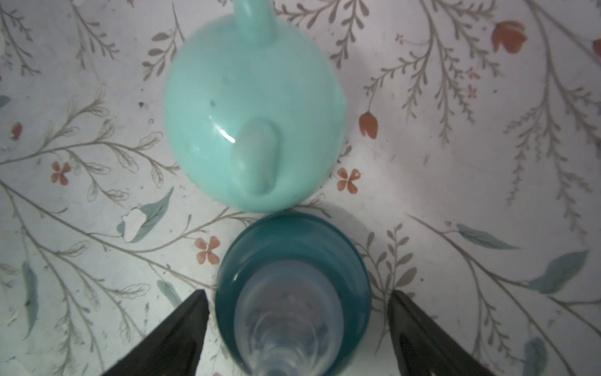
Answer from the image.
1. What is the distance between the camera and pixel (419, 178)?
9.9cm
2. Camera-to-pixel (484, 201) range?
9.7cm
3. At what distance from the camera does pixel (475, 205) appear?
9.7cm
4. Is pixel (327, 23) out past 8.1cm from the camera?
yes
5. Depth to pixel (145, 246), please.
10.5cm
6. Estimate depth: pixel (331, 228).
8.9cm
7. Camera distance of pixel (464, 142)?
9.8cm
